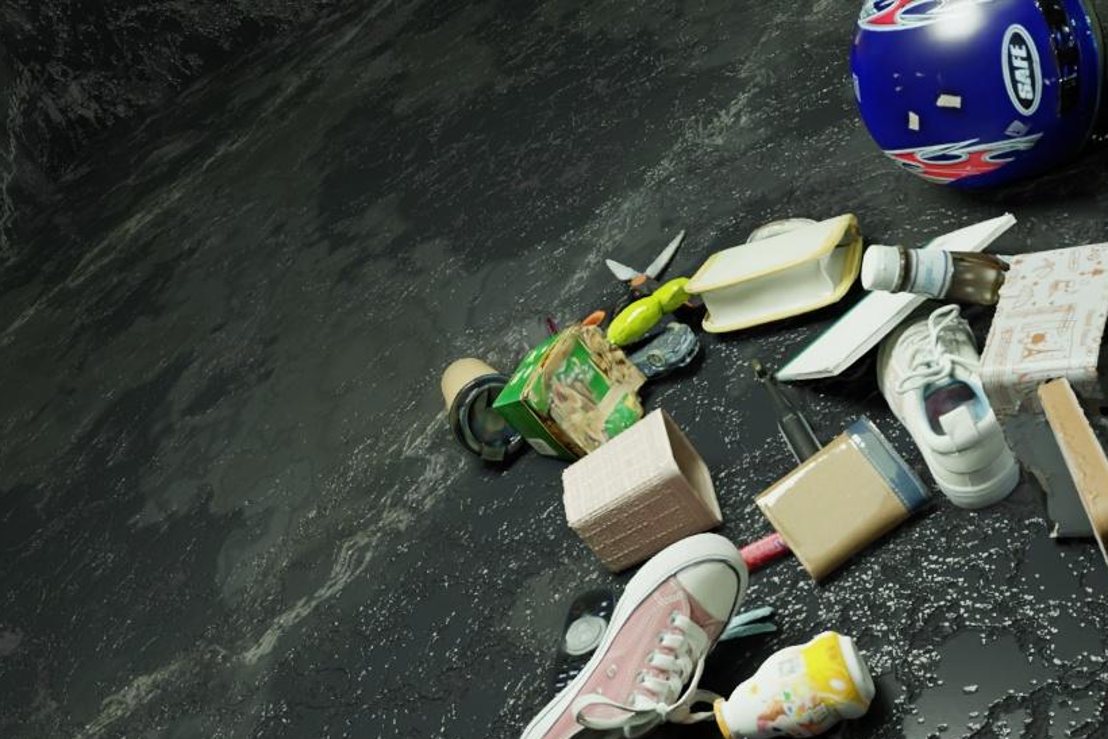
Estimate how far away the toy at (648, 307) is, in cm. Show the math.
Opposite edges: (609, 342), (688, 279)
Physical size across the line of sight ~ 10.3 cm
Size in pixels = sqrt((688 - 609)**2 + (342 - 279)**2) = 101 px
Focal length ~ 1240 px
Depth = focal length * physical size / size in pixels = 1240 * 10.3 / 101 = 126.5 cm
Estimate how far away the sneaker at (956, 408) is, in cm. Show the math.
Opposite edges: (912, 319), (977, 508)
Physical size across the line of sight ~ 16.2 cm
Size in pixels = sqrt((977 - 912)**2 + (508 - 319)**2) = 200 px
Depth = focal length * physical size / size in pixels = 1240 * 16.2 / 200 = 100.4 cm
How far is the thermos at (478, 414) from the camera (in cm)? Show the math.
Opposite edges: (467, 357), (494, 463)
Physical size across the line of sight ~ 11.7 cm
Size in pixels = sqrt((494 - 467)**2 + (463 - 357)**2) = 109 px
Depth = focal length * physical size / size in pixels = 1240 * 11.7 / 109 = 133.1 cm
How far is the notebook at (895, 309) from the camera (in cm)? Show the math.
Opposite edges: (801, 380), (986, 221)
Physical size across the line of sight ~ 21.8 cm
Size in pixels = sqrt((986 - 801)**2 + (380 - 221)**2) = 244 px
Depth = focal length * physical size / size in pixels = 1240 * 21.8 / 244 = 110.8 cm
